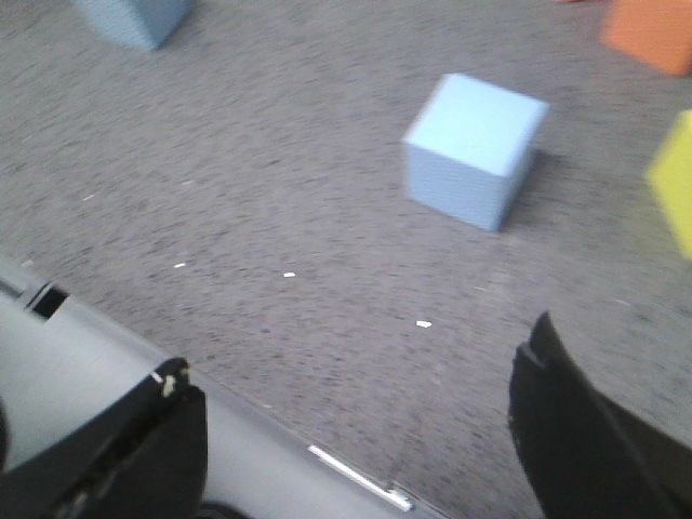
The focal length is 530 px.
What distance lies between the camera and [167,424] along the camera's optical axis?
96 mm

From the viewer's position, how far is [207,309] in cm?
33.0

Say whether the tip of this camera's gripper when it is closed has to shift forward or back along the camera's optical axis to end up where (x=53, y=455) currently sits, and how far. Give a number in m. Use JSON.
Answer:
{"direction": "back", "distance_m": 0.039}

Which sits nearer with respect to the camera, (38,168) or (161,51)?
(38,168)

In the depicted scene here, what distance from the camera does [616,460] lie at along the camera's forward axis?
2.91 inches

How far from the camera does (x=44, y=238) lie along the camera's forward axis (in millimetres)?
370

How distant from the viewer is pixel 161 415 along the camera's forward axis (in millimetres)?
94

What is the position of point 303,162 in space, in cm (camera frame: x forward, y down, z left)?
(37.6, -6.0, 2.8)

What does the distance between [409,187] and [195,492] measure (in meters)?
0.258

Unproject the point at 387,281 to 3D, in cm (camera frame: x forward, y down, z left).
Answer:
(32.6, 2.1, -2.8)

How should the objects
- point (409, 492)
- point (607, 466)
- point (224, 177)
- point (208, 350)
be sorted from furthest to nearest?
point (224, 177) → point (208, 350) → point (409, 492) → point (607, 466)

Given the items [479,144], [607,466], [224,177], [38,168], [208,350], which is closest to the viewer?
[607,466]

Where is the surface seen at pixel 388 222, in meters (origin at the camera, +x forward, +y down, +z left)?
(0.346, -0.016, -0.030)

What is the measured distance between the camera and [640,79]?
38.0cm

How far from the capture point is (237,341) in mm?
318

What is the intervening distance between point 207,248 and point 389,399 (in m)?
0.154

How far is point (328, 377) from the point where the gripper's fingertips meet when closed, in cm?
19.0

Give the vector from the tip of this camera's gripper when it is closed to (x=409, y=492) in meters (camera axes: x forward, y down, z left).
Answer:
(0.153, 0.092, -0.031)

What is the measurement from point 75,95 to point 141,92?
0.056 metres

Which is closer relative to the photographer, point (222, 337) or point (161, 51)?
point (222, 337)

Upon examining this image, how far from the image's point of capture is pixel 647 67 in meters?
0.384

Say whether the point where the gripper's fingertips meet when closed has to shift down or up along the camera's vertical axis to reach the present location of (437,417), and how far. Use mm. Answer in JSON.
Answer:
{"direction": "down", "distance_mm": 59}

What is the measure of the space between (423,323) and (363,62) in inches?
8.65

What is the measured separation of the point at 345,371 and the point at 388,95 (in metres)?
0.209

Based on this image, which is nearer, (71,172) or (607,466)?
(607,466)

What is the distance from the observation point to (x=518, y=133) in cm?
29.7

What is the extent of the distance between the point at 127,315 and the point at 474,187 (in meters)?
0.225
